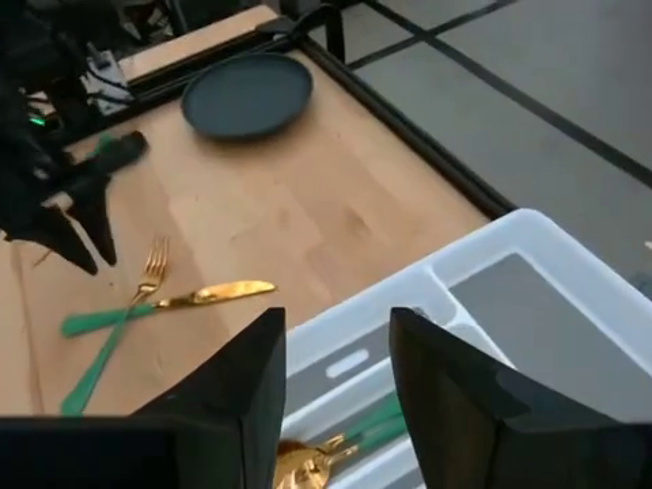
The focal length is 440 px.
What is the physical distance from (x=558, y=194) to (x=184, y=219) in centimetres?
147.4

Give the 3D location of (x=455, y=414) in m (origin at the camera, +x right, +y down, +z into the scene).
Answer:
(0.021, 0.028, 0.072)

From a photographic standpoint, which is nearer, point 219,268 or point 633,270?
point 219,268

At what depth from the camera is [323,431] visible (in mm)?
355

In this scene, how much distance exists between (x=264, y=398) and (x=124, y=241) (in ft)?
1.64

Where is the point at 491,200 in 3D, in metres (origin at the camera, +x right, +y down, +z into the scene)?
(0.178, -0.048, 0.491)

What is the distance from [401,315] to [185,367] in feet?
1.18

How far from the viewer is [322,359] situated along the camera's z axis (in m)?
0.39

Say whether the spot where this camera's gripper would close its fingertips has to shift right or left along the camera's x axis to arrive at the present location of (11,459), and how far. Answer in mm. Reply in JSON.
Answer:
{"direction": "left", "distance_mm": 28}

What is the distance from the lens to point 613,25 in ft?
7.24

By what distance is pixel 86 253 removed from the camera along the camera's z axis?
0.38 meters

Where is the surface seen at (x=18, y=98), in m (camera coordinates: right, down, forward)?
(-0.232, -0.110, 0.314)

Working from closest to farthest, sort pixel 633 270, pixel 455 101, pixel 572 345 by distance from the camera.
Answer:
pixel 572 345, pixel 633 270, pixel 455 101

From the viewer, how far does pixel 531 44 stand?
218.1cm

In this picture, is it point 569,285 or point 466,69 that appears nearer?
point 569,285

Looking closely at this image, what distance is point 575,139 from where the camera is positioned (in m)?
1.77

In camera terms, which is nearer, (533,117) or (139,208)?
(139,208)

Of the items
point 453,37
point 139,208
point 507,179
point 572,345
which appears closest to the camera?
point 572,345

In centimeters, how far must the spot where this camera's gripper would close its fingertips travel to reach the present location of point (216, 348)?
34.1

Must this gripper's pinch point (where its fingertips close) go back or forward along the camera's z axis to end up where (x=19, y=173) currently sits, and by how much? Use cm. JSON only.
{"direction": "forward", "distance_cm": 19.3}

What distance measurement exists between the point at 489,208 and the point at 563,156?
4.770 feet

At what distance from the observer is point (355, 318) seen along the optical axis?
15.62 inches

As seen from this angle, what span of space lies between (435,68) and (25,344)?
6.944 feet

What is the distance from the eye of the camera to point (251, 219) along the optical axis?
0.52 m

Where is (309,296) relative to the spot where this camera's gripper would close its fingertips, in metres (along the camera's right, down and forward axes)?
(-0.021, 0.034, 0.338)

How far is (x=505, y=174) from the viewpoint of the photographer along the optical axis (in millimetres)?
1686

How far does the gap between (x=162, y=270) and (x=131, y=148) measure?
0.572 ft
